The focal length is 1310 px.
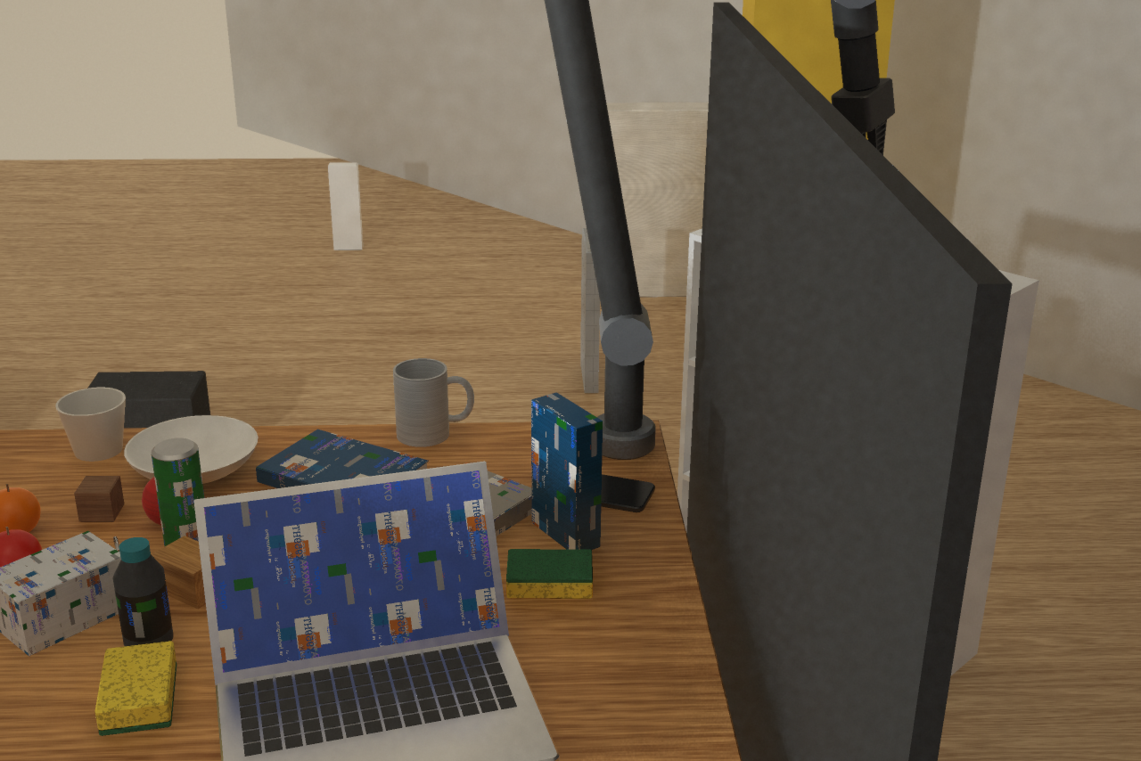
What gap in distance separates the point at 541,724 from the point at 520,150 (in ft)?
13.35

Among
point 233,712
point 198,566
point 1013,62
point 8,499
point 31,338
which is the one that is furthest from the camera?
point 31,338

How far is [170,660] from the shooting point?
4.371ft

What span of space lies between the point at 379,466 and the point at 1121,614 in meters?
1.80

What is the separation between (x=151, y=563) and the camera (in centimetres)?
137.1

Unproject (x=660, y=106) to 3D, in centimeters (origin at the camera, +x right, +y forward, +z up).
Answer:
(29.1, 421.6, 88.1)

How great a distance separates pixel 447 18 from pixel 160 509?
400.0 cm

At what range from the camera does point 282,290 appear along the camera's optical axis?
14.666 ft

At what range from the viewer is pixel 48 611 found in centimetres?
138.7

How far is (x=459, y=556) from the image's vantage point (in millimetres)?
1401

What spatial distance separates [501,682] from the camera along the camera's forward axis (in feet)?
4.37

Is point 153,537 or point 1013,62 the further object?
point 1013,62

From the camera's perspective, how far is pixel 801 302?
119.1cm

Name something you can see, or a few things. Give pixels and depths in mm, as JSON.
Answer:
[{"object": "box", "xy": [566, 471], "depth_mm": 1539}, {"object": "block", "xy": [99, 498], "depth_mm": 1620}]

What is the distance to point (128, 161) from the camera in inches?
234.18

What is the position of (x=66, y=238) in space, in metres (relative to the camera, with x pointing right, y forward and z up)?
(-1.906, 4.961, 0.538)

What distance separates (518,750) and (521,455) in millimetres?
615

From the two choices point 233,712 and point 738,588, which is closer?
point 233,712
